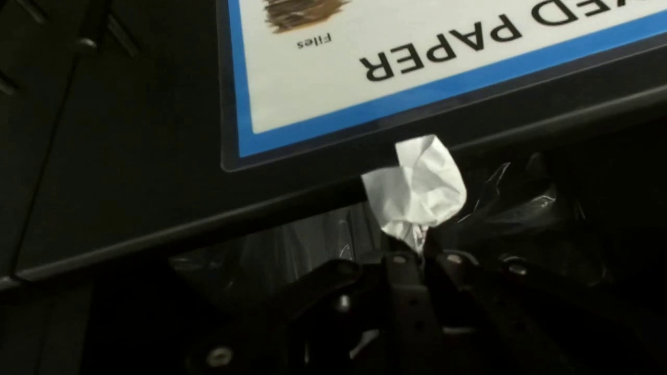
[request] Would you say pixel 413,290 is behind pixel 407,179, depth-wise, from the camera's view? Write 1 for yes and 0 for no.
[reply] 0
[request] Please report the distance between the lens and pixel 583,73.
[reply] roughly 14.7 centimeters
[request] Let me know the depth of pixel 329,41.
[reply] roughly 18.9 centimeters
[request] closer one? pixel 198,135 / pixel 592,132
[reply] pixel 592,132
[request] depth from camera for pixel 635,20
[reply] roughly 15.6 centimeters
